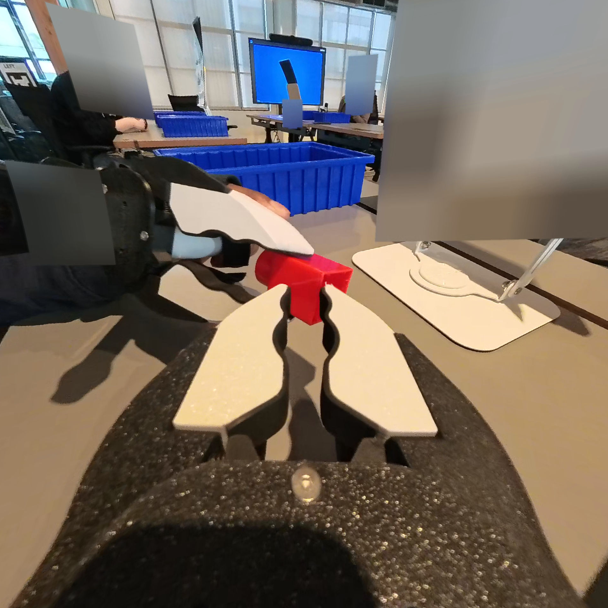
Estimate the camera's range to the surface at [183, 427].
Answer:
6.3 centimeters
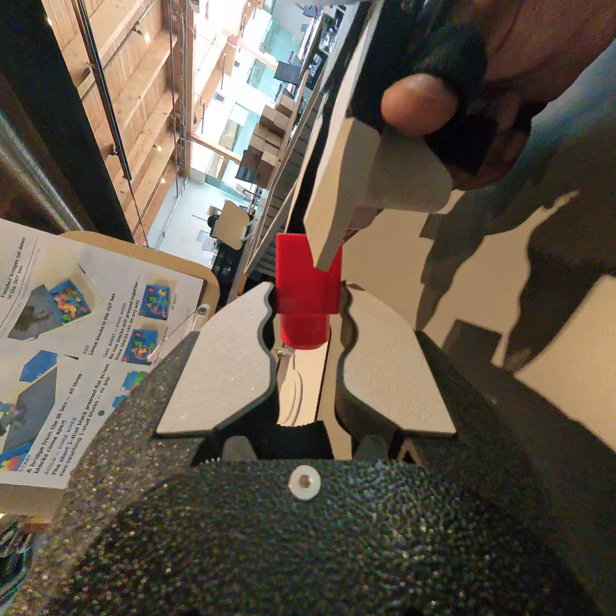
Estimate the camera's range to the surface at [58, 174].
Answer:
300.1 centimeters
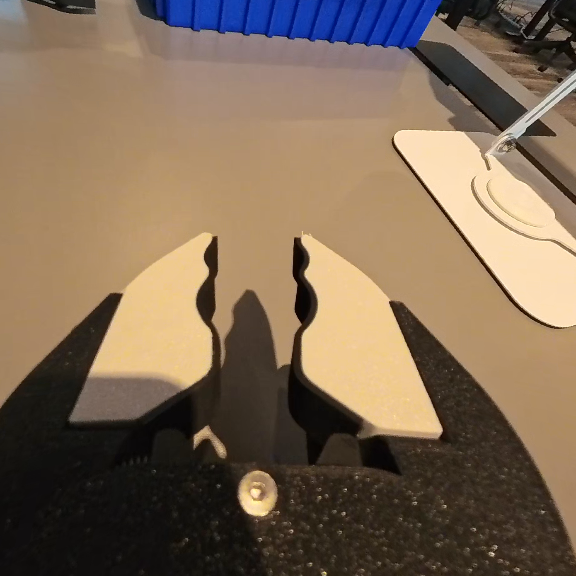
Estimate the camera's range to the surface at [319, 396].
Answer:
7.2 centimeters
